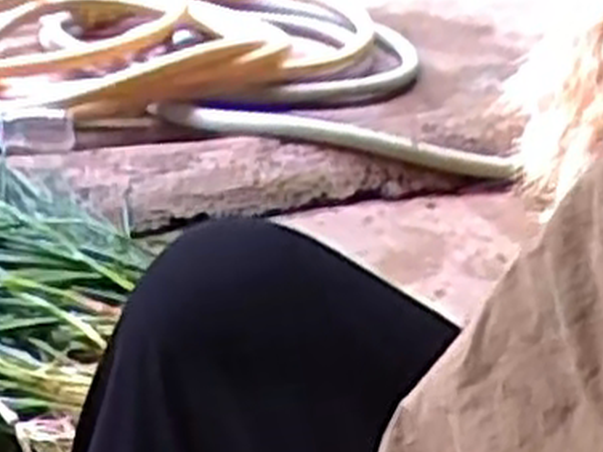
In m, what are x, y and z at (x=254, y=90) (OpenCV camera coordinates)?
(-0.073, -0.207, 1.646)

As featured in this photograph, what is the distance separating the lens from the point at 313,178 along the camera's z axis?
4.888ft

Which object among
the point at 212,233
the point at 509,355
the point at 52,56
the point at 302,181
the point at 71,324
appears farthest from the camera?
the point at 52,56

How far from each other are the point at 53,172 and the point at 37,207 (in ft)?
0.313

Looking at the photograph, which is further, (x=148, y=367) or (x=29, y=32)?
(x=29, y=32)

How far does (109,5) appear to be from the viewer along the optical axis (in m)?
1.883

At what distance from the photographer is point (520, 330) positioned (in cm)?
31.4

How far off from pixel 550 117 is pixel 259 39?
0.478 metres

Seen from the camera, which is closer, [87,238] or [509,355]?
[509,355]

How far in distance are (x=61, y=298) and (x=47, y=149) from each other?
505 millimetres

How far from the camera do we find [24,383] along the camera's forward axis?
3.248 ft

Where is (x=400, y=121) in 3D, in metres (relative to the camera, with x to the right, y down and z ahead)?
(0.150, -0.161, 1.658)

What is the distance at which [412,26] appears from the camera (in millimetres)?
2005

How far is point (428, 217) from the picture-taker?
1.491 meters

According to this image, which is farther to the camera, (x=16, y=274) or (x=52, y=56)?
(x=52, y=56)

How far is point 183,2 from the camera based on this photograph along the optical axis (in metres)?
1.806

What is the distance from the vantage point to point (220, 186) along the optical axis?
1465 mm

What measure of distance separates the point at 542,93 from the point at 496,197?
0.162 meters

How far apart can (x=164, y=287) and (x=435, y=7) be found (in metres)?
1.755

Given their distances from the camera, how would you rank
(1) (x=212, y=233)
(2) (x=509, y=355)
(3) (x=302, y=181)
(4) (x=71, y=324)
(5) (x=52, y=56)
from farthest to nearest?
(5) (x=52, y=56)
(3) (x=302, y=181)
(4) (x=71, y=324)
(1) (x=212, y=233)
(2) (x=509, y=355)

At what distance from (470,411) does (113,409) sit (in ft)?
0.804

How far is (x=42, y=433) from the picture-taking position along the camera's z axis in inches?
38.11

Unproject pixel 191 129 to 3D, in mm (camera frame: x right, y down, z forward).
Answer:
(-161, -142, 1572)
